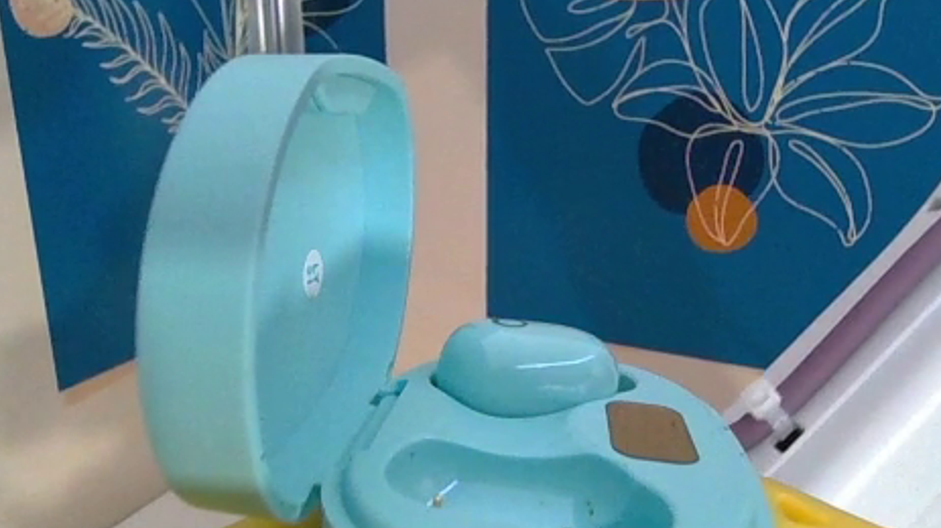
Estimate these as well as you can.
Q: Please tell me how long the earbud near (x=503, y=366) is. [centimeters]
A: Approximately 2.1 centimeters.
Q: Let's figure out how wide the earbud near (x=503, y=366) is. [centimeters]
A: Approximately 1.1 centimeters.
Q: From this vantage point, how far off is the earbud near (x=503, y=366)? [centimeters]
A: Approximately 8.7 centimeters.
